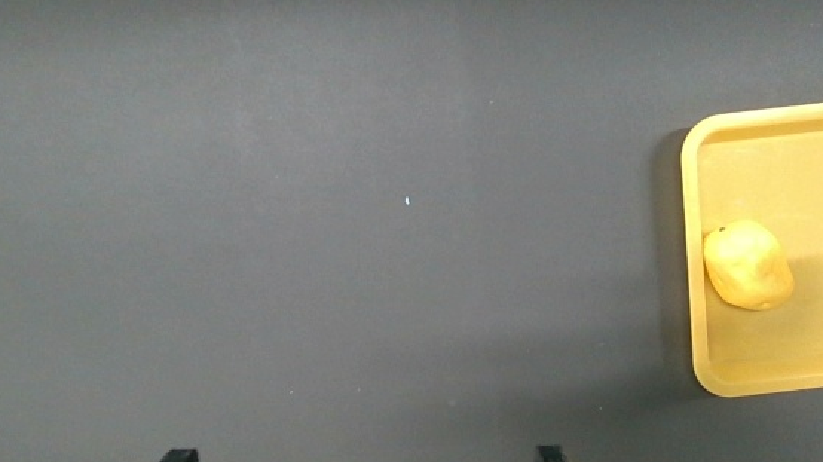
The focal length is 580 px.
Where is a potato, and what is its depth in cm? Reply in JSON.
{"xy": [747, 265], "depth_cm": 50.5}
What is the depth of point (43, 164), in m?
0.547
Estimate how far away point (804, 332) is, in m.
0.559
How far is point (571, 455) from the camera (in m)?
0.577
